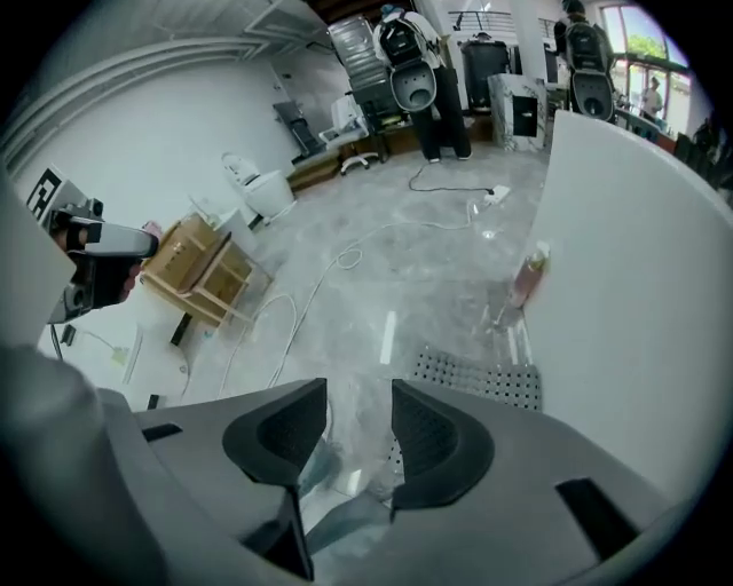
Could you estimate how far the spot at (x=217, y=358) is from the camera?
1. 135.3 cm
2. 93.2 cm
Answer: 2
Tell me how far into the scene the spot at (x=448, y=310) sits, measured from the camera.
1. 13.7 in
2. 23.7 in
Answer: 2
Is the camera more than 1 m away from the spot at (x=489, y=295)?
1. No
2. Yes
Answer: 1
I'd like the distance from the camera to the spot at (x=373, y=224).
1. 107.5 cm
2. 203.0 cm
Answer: 1
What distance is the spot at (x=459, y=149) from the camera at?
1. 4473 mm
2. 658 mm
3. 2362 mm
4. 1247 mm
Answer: 4
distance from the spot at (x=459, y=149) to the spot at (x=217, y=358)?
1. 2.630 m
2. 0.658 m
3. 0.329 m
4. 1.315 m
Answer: 1
